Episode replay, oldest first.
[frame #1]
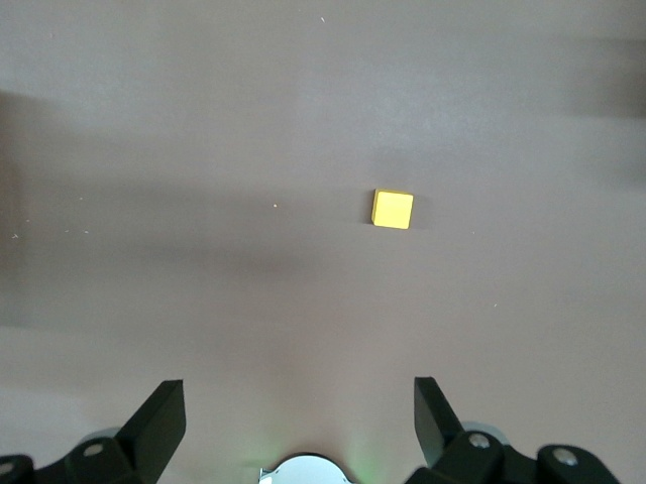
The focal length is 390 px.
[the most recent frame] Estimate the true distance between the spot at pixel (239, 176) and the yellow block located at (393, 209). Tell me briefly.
~24.0 cm
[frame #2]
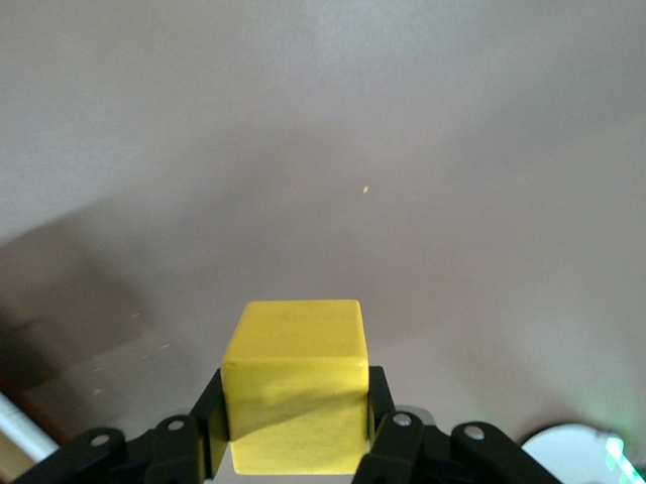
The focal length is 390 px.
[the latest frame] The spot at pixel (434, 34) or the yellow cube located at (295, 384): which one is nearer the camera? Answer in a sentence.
It's the yellow cube located at (295, 384).
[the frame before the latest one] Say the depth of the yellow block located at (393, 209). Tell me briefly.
About 55.5 cm.
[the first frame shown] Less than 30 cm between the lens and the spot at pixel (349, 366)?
nope
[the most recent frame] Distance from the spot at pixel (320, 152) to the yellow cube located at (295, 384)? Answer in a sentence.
My estimate is 30.9 cm.
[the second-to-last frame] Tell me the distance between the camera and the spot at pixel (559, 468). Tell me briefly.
About 9.1 cm from the camera.
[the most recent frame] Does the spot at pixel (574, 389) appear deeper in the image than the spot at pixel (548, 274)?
yep
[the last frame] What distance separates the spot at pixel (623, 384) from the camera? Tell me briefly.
Close to 54.9 cm.
